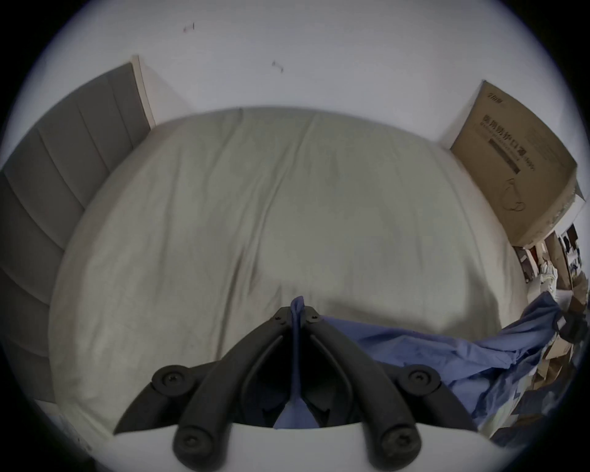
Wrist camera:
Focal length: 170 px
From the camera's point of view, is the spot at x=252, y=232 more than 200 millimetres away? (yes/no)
Yes.

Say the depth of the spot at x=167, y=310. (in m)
Around 0.174 metres.

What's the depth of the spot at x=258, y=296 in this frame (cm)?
Around 20.0 centimetres.

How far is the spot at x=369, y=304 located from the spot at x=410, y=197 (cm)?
Around 25.9 centimetres.

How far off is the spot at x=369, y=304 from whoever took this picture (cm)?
Around 20.3 centimetres.

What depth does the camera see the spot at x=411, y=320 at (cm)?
Around 19.1 centimetres.

